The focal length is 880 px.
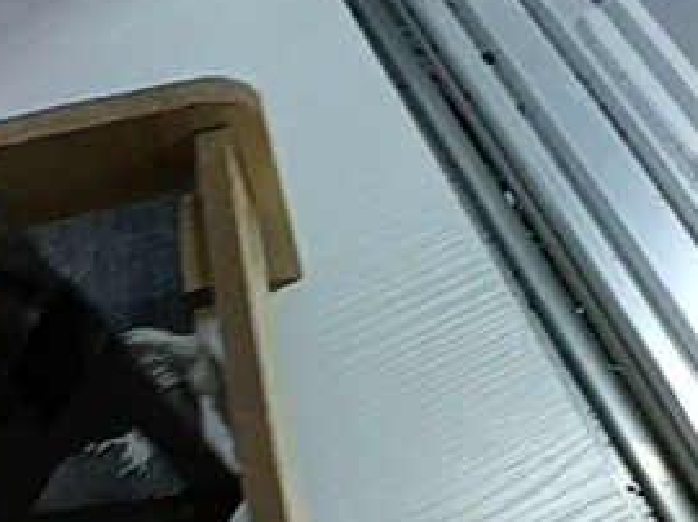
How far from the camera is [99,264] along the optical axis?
0.276 metres

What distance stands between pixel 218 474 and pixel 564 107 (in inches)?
8.67

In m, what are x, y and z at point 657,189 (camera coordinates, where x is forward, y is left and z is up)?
(0.322, -0.118, 0.026)

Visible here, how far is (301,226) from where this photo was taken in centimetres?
33.6

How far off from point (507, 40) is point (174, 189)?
17.7 cm

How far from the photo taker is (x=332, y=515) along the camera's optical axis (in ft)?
0.938

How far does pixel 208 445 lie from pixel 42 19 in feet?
0.951

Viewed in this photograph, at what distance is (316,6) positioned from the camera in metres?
0.386

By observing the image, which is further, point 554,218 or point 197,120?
point 554,218

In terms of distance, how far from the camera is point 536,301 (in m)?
0.317

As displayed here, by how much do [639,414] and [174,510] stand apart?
0.176 metres

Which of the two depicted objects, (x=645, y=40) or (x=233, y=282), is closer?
(x=233, y=282)

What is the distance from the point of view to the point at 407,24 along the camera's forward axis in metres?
0.374

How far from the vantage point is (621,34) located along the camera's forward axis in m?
0.353

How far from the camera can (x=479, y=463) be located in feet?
0.955

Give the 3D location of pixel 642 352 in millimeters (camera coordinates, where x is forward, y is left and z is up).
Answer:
(295, -102, -33)

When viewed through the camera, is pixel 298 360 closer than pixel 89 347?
No

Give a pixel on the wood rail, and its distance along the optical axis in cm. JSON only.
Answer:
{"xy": [241, 246], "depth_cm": 22.3}
